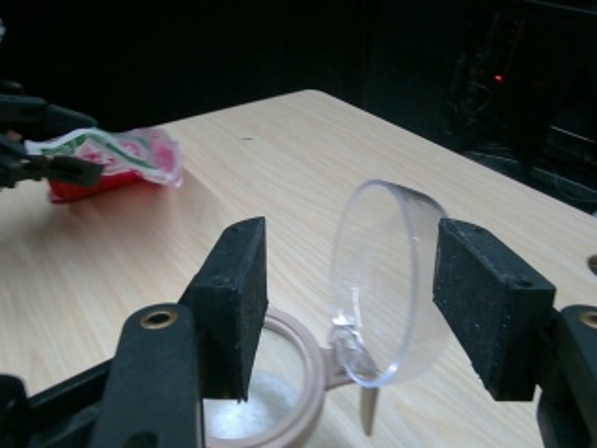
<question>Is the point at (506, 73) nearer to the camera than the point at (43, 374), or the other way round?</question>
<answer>the point at (43, 374)</answer>
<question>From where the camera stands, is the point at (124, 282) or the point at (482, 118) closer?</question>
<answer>the point at (124, 282)</answer>
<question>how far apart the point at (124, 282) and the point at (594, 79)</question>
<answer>210 cm</answer>
